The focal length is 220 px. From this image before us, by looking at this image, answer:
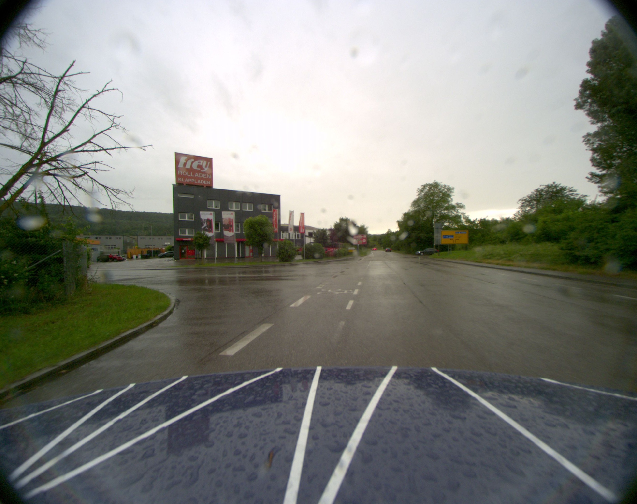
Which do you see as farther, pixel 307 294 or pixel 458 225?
pixel 458 225

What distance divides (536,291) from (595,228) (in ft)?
24.3

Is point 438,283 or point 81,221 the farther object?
point 81,221

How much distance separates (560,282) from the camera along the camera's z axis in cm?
962

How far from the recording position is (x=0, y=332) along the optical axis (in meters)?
4.77

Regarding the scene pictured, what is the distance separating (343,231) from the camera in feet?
212

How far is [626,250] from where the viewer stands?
9199mm

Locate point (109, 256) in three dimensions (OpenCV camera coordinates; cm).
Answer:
(-4145, 40, 4416)

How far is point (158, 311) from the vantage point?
651cm

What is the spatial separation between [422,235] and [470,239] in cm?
1057

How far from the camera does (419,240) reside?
1964 inches

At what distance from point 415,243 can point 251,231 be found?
1483 inches

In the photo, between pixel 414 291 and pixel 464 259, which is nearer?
pixel 414 291

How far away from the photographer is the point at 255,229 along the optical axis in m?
27.7

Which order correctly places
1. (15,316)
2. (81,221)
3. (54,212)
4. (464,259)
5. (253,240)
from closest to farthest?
(15,316)
(54,212)
(81,221)
(464,259)
(253,240)

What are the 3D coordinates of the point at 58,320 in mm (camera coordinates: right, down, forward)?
(-6877, 1721, 5889)

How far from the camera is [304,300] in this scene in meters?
7.66

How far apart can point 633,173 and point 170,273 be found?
40.1 m

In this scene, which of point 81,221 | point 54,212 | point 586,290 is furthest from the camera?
point 81,221

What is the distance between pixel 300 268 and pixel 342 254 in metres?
23.6

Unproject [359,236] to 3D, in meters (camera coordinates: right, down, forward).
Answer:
(11.31, -5.00, 63.15)

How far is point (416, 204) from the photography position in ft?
158

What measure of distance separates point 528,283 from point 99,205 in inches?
730
